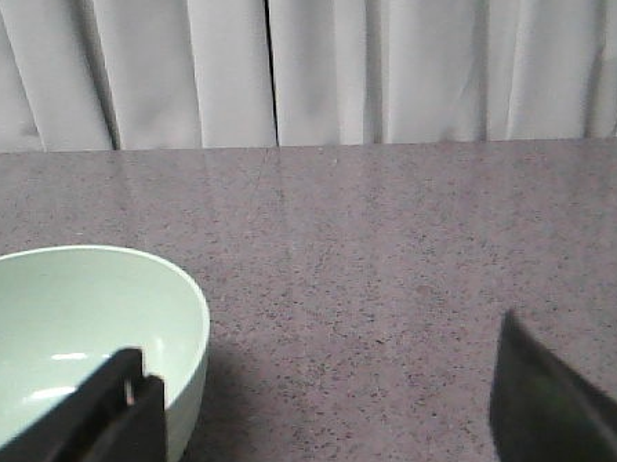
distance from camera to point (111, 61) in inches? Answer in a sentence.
Measured from the camera, point (111, 61) is 30 in away.
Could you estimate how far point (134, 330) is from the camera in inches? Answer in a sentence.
The camera is separated from point (134, 330) by 17 in.
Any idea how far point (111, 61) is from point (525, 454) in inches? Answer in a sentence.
The segment joining point (111, 61) and point (525, 454) has a length of 29 in.
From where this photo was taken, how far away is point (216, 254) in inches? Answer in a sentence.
From the lens, point (216, 254) is about 24 in away.
